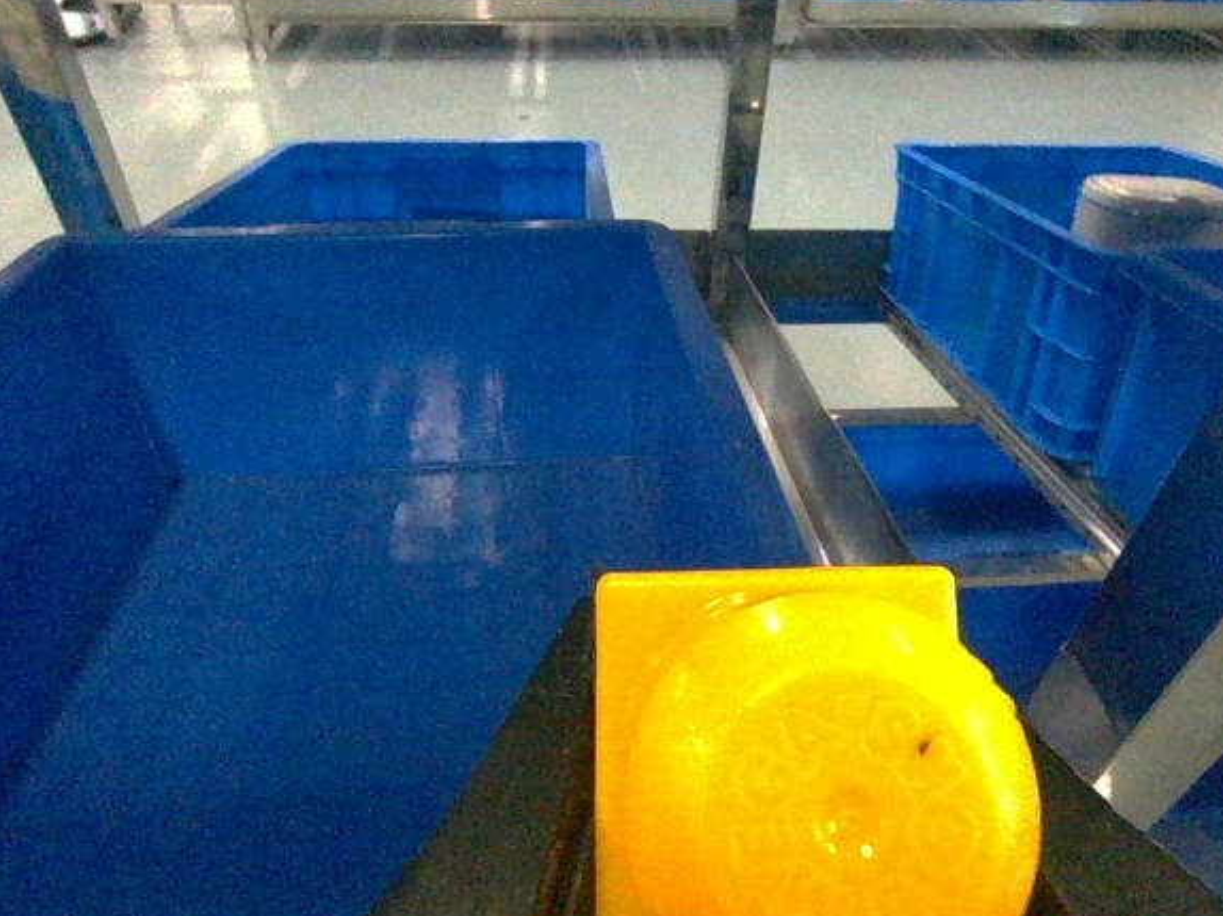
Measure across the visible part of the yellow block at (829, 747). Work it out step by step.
Real size ≈ 3.3 cm
Edges: (597, 747), (1030, 747)
Apparent size = 1030 − 597 = 433 px
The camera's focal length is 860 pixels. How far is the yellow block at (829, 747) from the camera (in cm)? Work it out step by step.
Distance = focal length × real size / apparent size = 860 × 3.3 / 433 = 6.6 cm
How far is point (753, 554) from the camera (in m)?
0.289
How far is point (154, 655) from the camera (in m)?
0.452
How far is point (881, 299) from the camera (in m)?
1.030
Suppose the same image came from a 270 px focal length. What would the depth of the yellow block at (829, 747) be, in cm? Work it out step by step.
Distance = focal length × real size / apparent size = 270 × 3.3 / 433 = 2.1 cm
